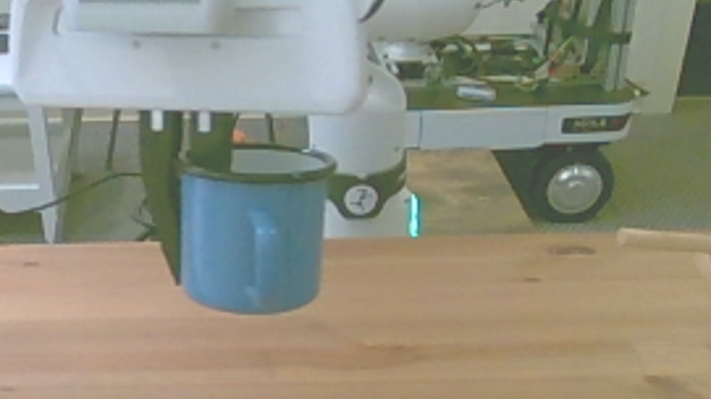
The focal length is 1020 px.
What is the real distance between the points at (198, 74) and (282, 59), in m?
0.047
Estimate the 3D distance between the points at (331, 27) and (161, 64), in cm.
9.4
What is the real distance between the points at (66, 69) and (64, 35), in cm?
1.8
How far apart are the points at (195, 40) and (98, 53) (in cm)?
5.6
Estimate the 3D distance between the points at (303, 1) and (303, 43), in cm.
2.1
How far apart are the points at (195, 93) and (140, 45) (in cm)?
3.9
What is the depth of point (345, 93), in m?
0.527
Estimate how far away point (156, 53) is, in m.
0.548
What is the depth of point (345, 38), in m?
0.519
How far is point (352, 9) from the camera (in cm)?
52.5
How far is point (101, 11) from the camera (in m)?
0.553
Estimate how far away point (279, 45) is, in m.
0.529
